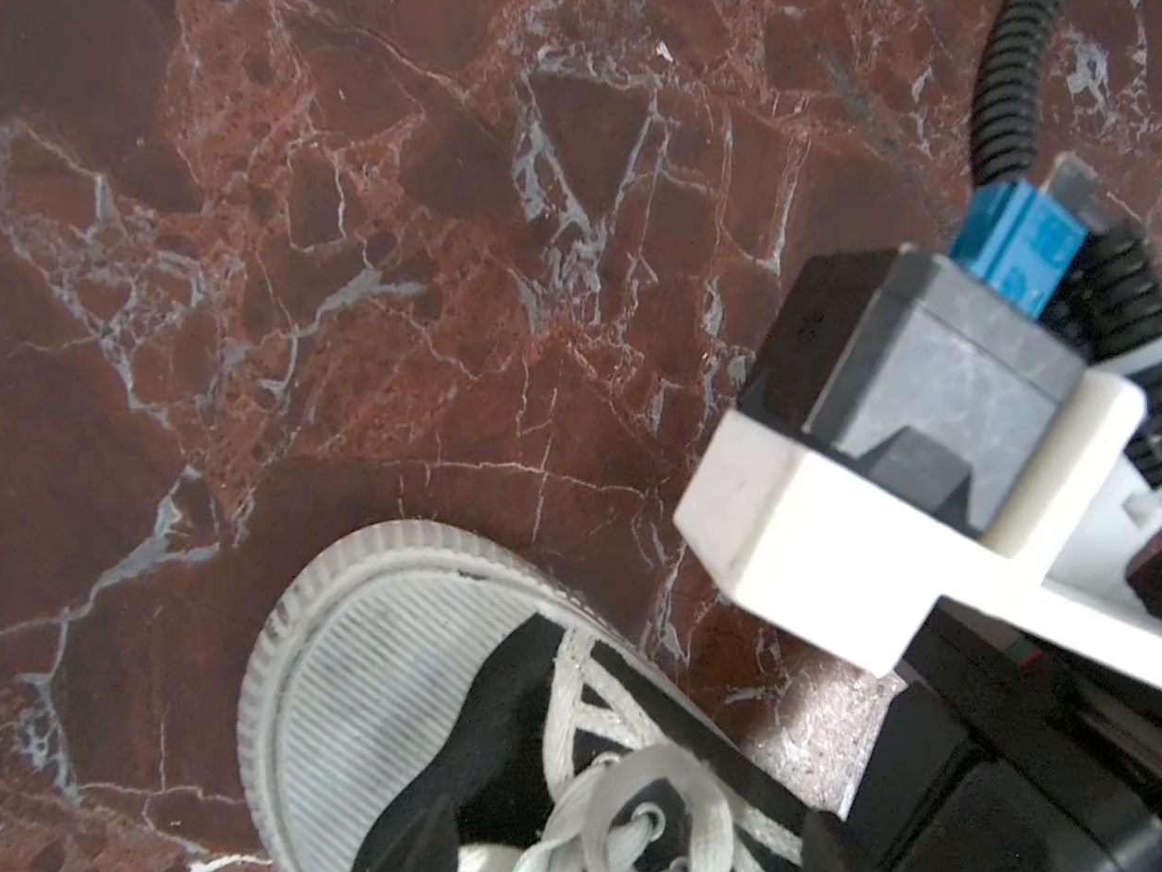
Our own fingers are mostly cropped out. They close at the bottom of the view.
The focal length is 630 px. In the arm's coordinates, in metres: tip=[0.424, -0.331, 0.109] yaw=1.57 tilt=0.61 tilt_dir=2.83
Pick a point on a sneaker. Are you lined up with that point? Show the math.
Sneaker: pixel (435, 676)
Where the gripper would land if lowered vertically: (573, 753)
Error right in the picture ≈ -0.032 m
Error up in the picture ≈ 0.017 m
Picture right, in the arm's axes = (cos(yaw), sin(yaw)) = (cos(1.57), sin(1.57)) = (0.001, 1.000)
Picture up, in the arm's axes = (-sin(yaw), cos(yaw)) = (-1.000, 0.001)
Move = error right × picture right + error up × picture up = -0.032 × (0.001, 1.000) + 0.017 × (-1.000, 0.001) = (-0.017, -0.032) m
Goal = tip + move = (0.424, -0.331) + (-0.017, -0.032) = (0.407, -0.363) m
Length of the move = √((-0.017)² + (-0.032)²) = 0.036 m
Lined up (within 0.02 m)? 0.036 ≥ 0.02, so no
